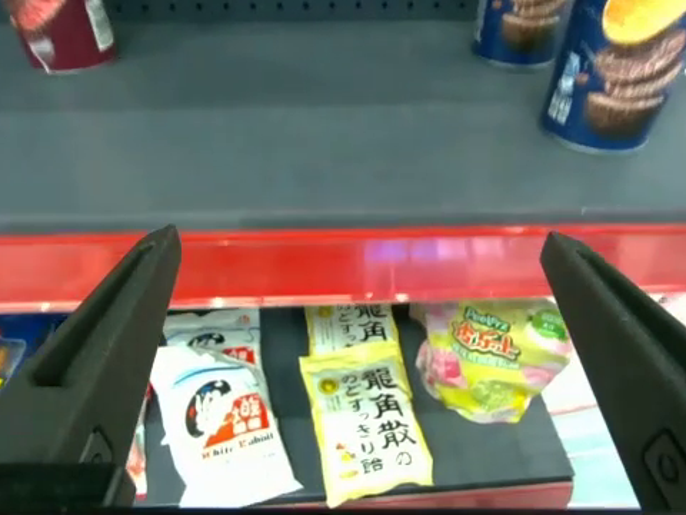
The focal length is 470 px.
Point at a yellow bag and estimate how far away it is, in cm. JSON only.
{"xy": [376, 458], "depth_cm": 46.6}
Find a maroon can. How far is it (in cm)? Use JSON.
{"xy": [62, 26], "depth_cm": 29.2}
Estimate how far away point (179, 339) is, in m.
0.544
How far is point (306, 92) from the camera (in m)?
0.295
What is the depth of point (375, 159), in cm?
24.2
